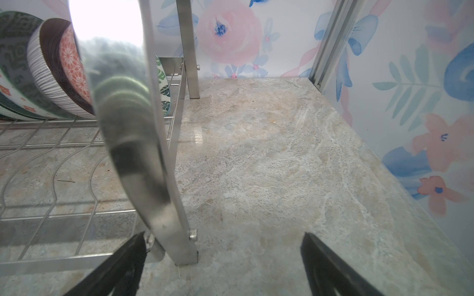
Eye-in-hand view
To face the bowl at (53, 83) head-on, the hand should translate 0.172m to the left and 0.066m up.
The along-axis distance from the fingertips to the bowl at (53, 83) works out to 0.120m.
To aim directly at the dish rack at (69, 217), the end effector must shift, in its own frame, down.
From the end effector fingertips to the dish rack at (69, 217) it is 0.188m.
